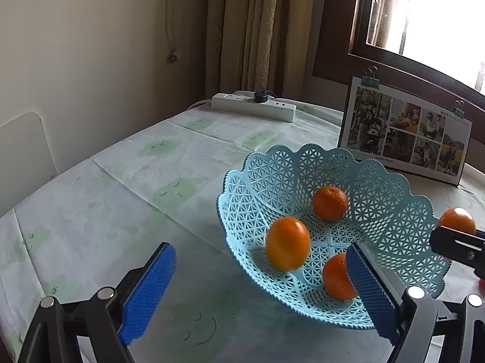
**Is the orange near <287, 237> too wide for a parallel gripper with a 8 centimetres stroke?**
No

**quick depth q: does the light blue lattice basket near <276, 182> need to go farther from the cam or closer to the cam to get to the white power strip?**
Farther

**which direction in depth does the orange near <287, 237> travel to get to the white power strip: farther from the camera or closer to it?**
Farther

**To put the white power strip at the light blue lattice basket near <276, 182>, which way in the frame must it move? Answer with up or down.**
Down

